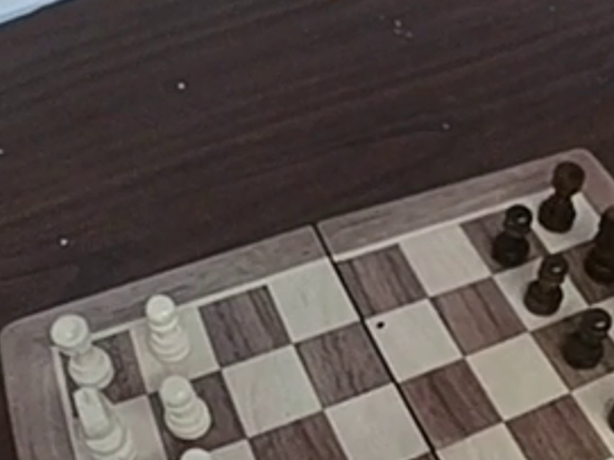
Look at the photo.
Is it more than 58cm from the camera to the spot at (524, 125)? -> Nope
Is it more than 70cm from the camera to the spot at (114, 309)? -> Nope
Is it more than 78cm from the camera to the spot at (300, 89)? -> Nope
Is it more than 72cm from the camera to the spot at (248, 359)? -> Nope
Is it more than 51cm from the camera to the spot at (556, 302)? -> Nope
Is it more than 20cm from the camera to the spot at (10, 325)? -> Yep
How far apart, point to point, are the spot at (300, 89) and the spot at (524, 125) (centimeters)? -> ~13.0cm
For this image, determine the depth of the spot at (227, 386). Report lengths in centimeters. -> ~28.2cm
